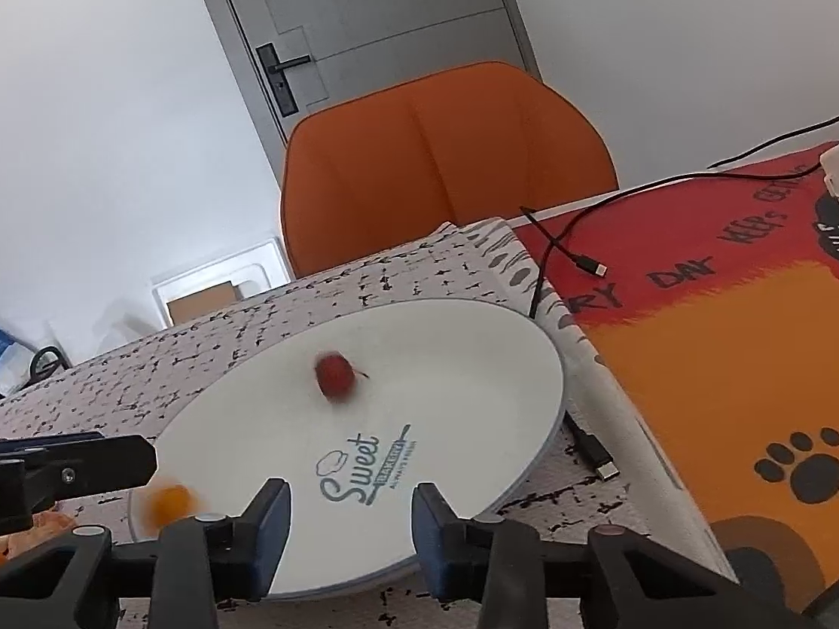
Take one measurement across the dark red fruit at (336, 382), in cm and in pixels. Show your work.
Real size: about 2.7 cm
Edges: (329, 354), (342, 400)
Apparent size = sqrt((342 - 329)^2 + (400 - 354)^2) = 48 px
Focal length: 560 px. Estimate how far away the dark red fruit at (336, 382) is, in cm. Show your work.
Depth = focal length * real size / apparent size = 560 * 2.7 / 48 = 31.5 cm
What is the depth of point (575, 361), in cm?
26.7
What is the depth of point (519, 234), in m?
0.461
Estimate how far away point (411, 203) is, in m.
0.782
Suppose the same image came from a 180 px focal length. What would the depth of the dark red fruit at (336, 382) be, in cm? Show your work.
Depth = focal length * real size / apparent size = 180 * 2.7 / 48 = 10.1 cm
